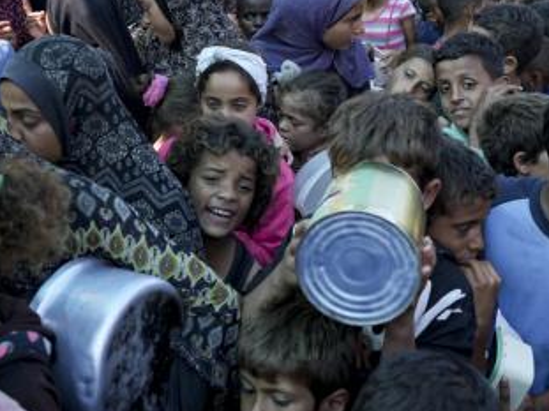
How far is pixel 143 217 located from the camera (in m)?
2.47

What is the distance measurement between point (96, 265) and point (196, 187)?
3.17 ft

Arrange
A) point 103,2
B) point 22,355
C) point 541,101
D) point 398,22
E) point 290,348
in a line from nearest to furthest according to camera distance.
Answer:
1. point 22,355
2. point 290,348
3. point 541,101
4. point 103,2
5. point 398,22

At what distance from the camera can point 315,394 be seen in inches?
90.5

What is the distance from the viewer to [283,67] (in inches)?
196

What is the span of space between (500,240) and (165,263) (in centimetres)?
112

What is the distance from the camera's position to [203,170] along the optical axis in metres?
3.01

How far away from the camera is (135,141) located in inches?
114

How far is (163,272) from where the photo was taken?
220cm

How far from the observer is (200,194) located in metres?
2.99

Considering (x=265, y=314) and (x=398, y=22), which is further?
(x=398, y=22)

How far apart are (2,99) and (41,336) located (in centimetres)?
128

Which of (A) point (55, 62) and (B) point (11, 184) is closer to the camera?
(B) point (11, 184)

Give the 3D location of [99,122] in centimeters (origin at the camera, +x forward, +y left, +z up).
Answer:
(285, 51, 24)

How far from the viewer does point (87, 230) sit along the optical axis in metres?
2.11

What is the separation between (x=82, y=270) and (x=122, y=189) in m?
0.79

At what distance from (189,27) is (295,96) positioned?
3.81 ft

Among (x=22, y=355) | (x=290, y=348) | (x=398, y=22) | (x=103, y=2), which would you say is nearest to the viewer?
(x=22, y=355)

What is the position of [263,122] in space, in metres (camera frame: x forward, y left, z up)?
(3.96, 0.05, 0.33)

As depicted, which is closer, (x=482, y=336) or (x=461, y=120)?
(x=482, y=336)

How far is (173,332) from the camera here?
2.22 meters

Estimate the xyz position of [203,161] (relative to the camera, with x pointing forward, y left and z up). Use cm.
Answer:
(302, 22, 14)

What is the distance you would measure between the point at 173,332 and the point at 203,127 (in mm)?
1000
